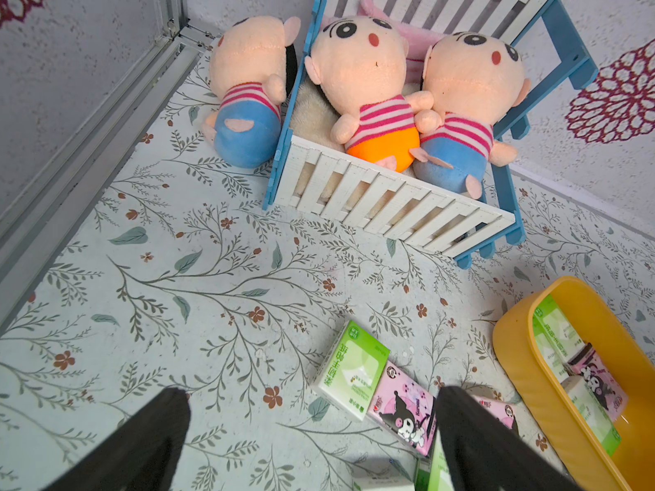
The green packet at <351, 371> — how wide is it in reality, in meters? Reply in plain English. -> 0.054m, roughly.
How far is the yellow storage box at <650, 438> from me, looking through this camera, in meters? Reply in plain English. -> Roughly 0.361m from the viewpoint.
